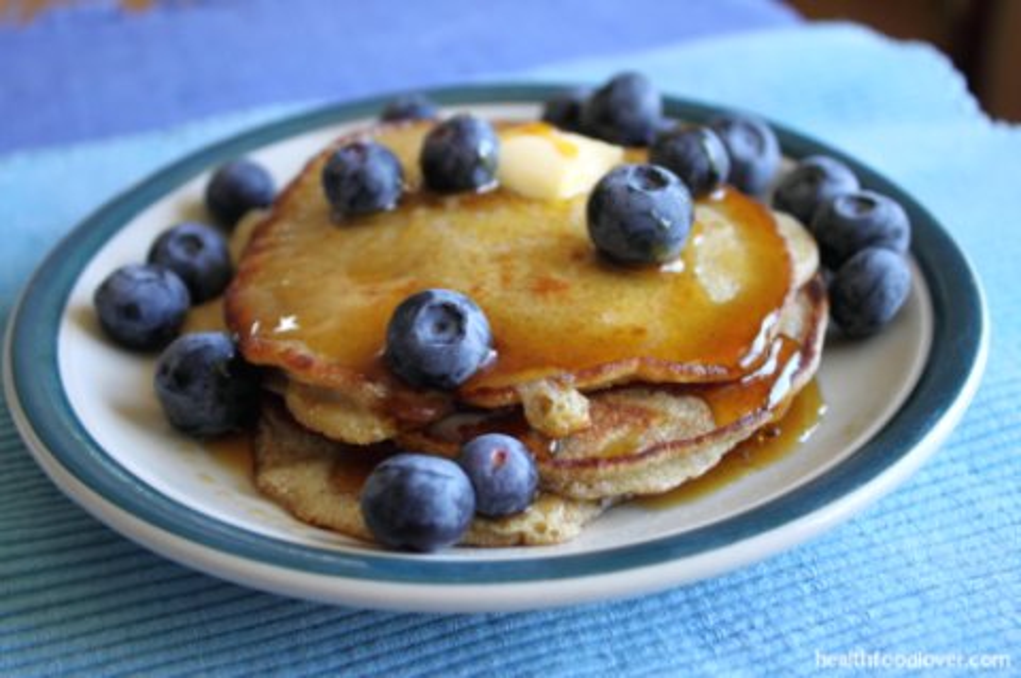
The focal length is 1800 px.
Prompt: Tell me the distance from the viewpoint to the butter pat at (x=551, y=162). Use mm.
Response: 327 mm

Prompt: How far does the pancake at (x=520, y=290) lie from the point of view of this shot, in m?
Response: 0.299 m

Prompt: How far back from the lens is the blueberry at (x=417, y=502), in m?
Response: 0.263 m

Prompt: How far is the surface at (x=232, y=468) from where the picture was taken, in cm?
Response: 29.9 cm

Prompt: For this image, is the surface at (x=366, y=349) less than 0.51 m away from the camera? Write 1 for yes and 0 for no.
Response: 1

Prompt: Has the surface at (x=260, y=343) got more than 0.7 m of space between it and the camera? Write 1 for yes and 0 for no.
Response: 0

